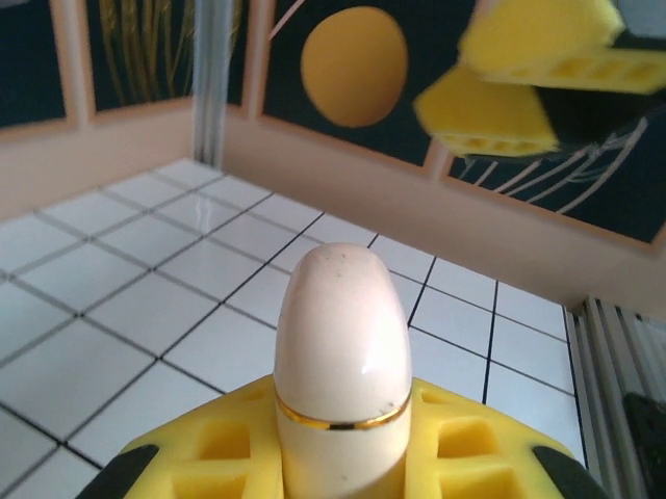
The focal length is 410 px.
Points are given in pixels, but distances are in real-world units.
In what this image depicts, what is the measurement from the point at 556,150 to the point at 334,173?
57.1 centimetres

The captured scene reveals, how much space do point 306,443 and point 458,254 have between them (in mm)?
690

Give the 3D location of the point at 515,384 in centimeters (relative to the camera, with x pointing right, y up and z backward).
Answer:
(20.5, -14.7, -45.5)

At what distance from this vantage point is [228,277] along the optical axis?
51.1cm

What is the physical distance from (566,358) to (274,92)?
2.008ft

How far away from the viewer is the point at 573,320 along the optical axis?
0.615 metres

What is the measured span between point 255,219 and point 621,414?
1.739 ft

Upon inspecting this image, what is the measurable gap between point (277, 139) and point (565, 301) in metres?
0.573

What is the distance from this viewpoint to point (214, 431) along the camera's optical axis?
0.068 meters

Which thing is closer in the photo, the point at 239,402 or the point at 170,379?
the point at 239,402

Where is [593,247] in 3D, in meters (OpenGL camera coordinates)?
(0.403, 0.006, -0.626)

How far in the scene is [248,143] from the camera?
2.580 feet

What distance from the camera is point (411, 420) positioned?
6.9cm

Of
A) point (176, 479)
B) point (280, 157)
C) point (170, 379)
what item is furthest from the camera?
point (280, 157)

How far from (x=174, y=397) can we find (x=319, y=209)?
0.485 m

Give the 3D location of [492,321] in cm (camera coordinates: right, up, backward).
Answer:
(21.5, -9.3, -54.4)

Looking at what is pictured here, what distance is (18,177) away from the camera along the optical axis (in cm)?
50.5

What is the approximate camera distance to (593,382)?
48.8cm

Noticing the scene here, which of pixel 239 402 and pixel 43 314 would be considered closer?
pixel 239 402

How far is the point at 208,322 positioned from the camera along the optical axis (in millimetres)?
439

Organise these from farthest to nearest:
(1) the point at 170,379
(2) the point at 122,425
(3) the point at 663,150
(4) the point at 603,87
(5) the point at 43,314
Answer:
(3) the point at 663,150, (5) the point at 43,314, (1) the point at 170,379, (2) the point at 122,425, (4) the point at 603,87

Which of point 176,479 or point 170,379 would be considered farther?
point 170,379

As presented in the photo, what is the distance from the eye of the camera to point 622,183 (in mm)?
577
